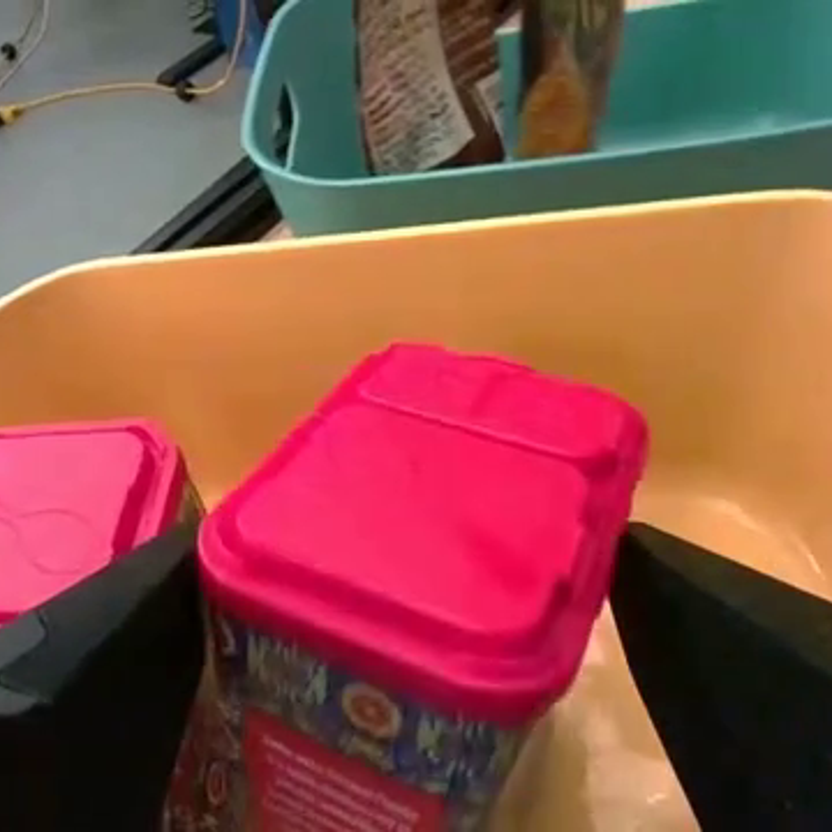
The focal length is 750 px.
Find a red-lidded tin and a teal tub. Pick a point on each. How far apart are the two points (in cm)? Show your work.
Red-lidded tin: pixel (410, 544), depth ≈ 8.7 cm
Teal tub: pixel (780, 93), depth ≈ 27.5 cm
Gap in the image plane ≈ 21.1 cm
Depth gap = 27.5 - 8.7 = 18.8 cm
Total distance = sqrt(gap in the image plane^2 + depth gap^2) = sqrt(21.1^2 + 18.8^2) = 28.3 cm
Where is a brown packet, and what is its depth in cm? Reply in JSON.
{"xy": [424, 38], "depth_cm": 21.2}
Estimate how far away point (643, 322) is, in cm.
16.4
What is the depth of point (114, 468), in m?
0.125
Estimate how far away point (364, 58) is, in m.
0.200
